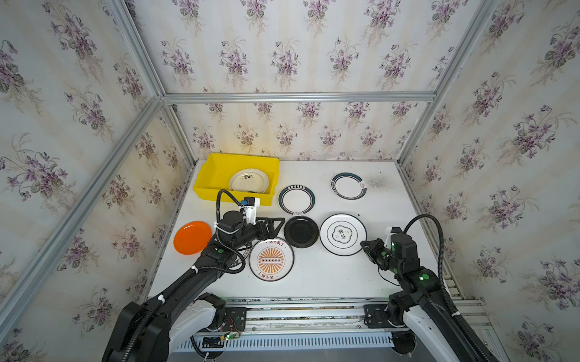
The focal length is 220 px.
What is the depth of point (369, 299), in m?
0.804
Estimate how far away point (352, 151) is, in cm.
126.2
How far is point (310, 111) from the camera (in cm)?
109.3
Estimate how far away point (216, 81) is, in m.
0.987
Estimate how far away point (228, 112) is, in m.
1.093
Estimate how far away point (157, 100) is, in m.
0.915
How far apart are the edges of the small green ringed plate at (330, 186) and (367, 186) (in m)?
0.189
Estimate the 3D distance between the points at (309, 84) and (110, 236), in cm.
95.2
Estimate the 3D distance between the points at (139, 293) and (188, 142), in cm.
71.5
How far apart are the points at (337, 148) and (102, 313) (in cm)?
116.7
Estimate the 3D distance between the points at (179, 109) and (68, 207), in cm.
67.0
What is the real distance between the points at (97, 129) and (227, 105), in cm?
53.6
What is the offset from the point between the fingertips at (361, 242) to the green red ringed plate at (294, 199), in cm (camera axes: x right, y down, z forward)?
-24.5, -14.4, 24.4
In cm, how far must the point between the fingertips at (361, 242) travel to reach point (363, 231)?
4.5
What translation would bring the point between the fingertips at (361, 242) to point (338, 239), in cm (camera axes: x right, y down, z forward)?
-7.9, -0.6, 3.0
